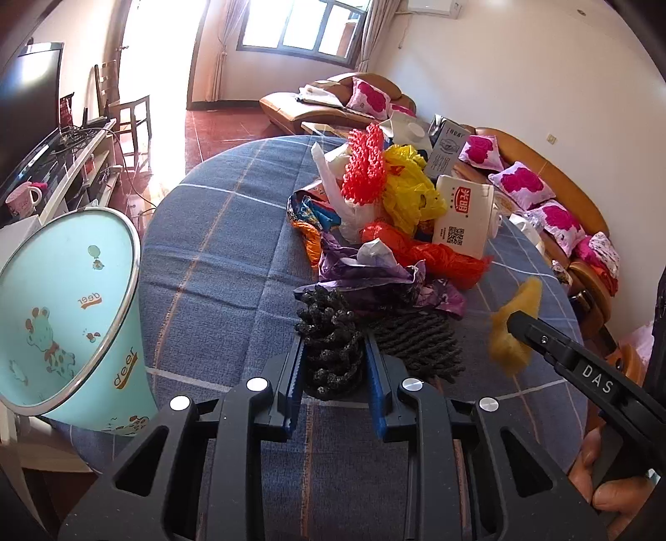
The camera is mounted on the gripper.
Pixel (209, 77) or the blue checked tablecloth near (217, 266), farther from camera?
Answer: Pixel (209, 77).
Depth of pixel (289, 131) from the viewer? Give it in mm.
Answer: 1912 mm.
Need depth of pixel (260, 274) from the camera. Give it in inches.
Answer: 7 in.
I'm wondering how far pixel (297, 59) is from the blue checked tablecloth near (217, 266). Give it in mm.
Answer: 3865 mm.
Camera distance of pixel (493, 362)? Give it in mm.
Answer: 181 mm.
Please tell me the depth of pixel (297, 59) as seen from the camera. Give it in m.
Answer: 2.61 m.
